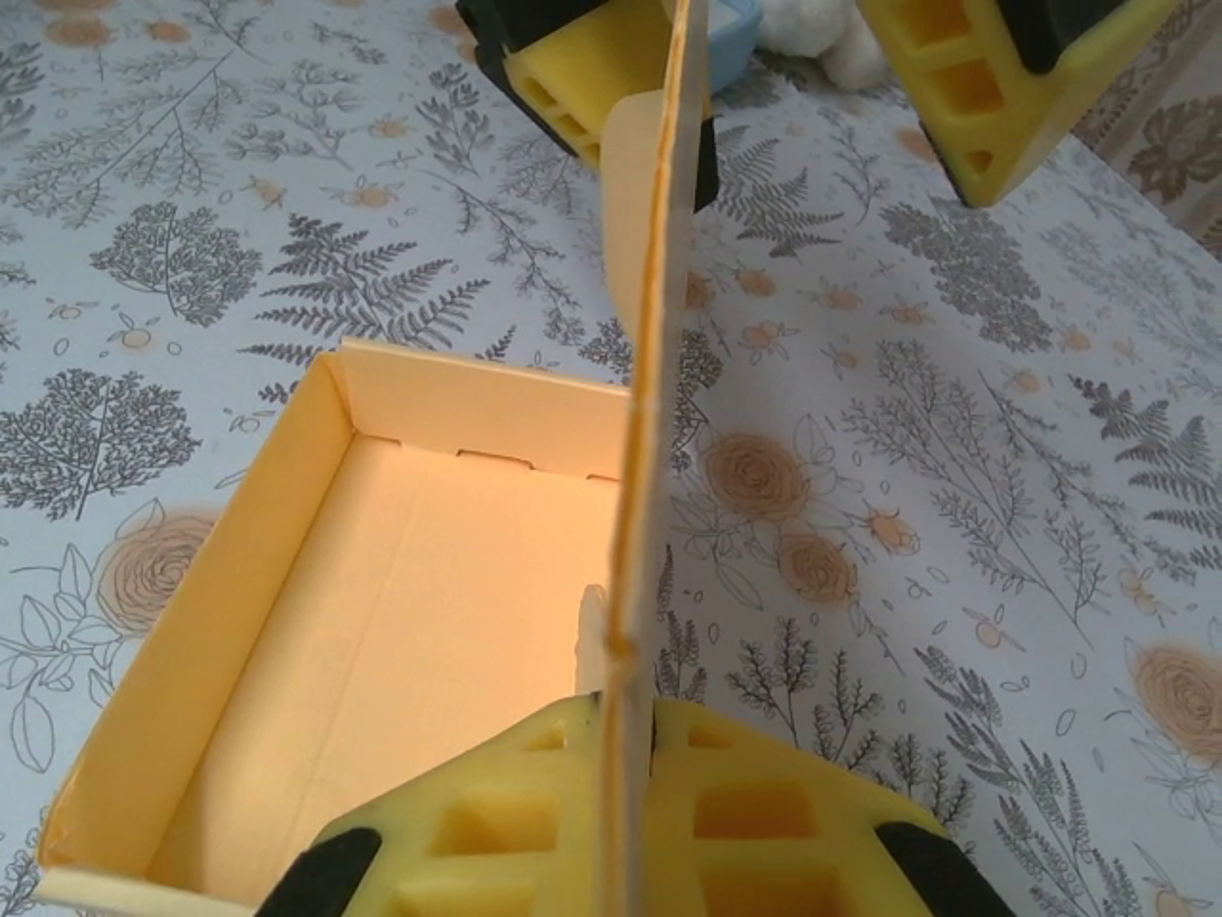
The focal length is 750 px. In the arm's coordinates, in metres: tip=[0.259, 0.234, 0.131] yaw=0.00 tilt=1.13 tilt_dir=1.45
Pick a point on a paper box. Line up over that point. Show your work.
Paper box: pixel (411, 614)
Where the gripper would land: (515, 895)
Offset right in the image: about -0.036 m
Offset up in the image: about 0.070 m
Image right, in the arm's axes = (cos(yaw), sin(yaw)) = (cos(0.00), sin(0.00)) = (1.000, 0.000)
Image up, in the arm's axes = (-sin(yaw), cos(yaw)) = (0.000, 1.000)
Move = offset right * image right + offset up * image up = -0.036 * (1.000, 0.000) + 0.070 * (0.000, 1.000) = (-0.036, 0.070) m
New position = tip + move = (0.259, 0.234) + (-0.036, 0.070) = (0.223, 0.304) m
Distance to move = sqrt((-0.036)^2 + 0.070^2) = 0.079 m
Lined up before moving (within 0.02 m)? 0.079 >= 0.02, so no
